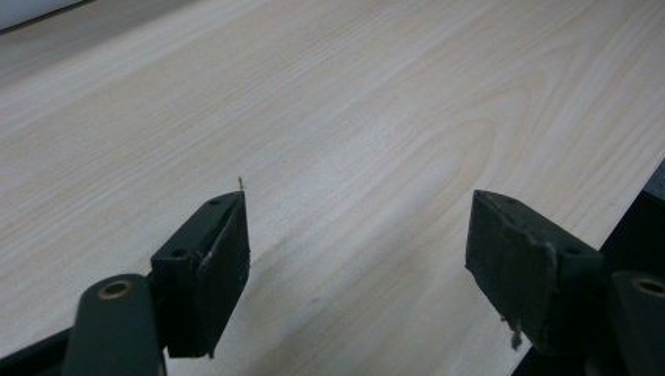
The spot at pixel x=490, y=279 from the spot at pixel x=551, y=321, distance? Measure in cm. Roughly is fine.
2 centimetres
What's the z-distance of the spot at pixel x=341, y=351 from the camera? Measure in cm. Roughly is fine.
11 centimetres
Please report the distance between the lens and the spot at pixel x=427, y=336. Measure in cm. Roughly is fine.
11 centimetres
